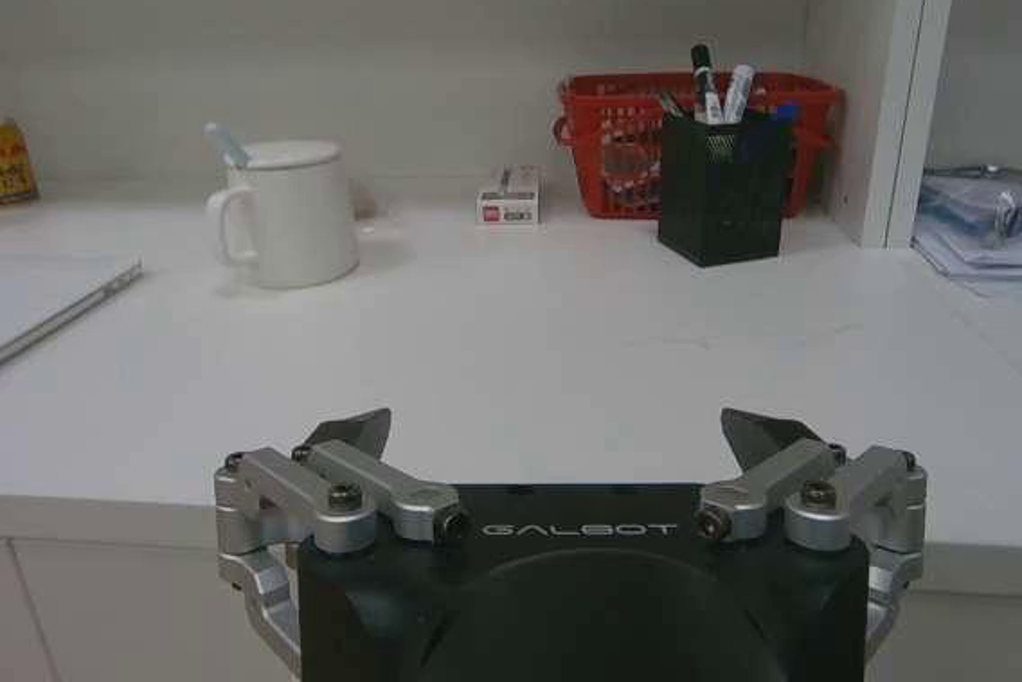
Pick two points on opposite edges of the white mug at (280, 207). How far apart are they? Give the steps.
Physical size ≈ 10.4 cm
Edges: (206, 207), (353, 207)
Apparent size = 353 − 206 = 147 px
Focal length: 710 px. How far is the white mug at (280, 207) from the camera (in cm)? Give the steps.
Depth = focal length × physical size ÷ apparent size = 710 × 10.4 ÷ 147 = 50.2 cm
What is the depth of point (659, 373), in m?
0.390
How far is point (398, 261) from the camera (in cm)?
56.9
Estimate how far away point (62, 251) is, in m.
0.616
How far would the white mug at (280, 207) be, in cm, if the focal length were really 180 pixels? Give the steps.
Depth = focal length × physical size ÷ apparent size = 180 × 10.4 ÷ 147 = 12.7 cm
